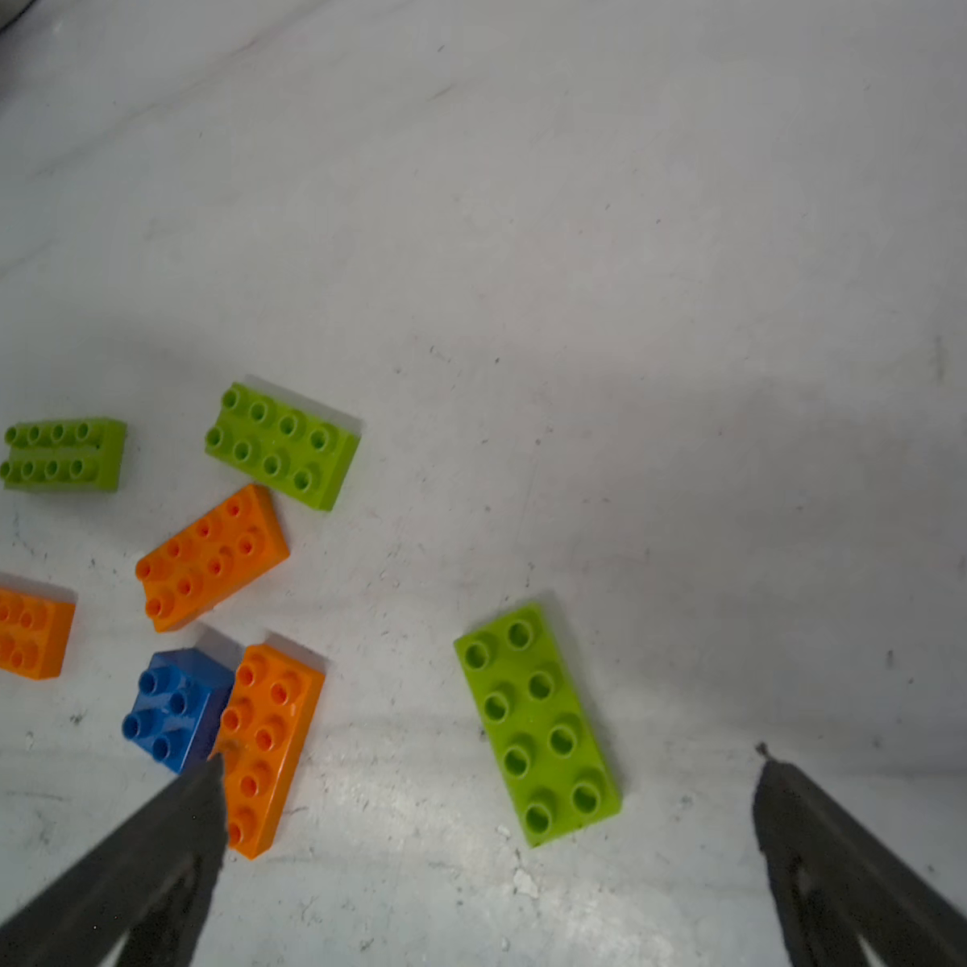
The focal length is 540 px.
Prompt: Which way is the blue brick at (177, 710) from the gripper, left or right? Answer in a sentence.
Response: The blue brick at (177, 710) is positioned to the gripper's left.

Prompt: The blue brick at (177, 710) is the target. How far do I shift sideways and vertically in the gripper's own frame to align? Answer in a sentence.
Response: To line the gripper up with the blue brick at (177, 710) in its own frame, it should move 0.125 m left and 0.077 m down.

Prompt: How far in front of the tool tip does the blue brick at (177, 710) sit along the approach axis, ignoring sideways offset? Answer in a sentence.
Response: The forward distance from the fingertips along the tool axis to the blue brick at (177, 710) is 0.085 m.

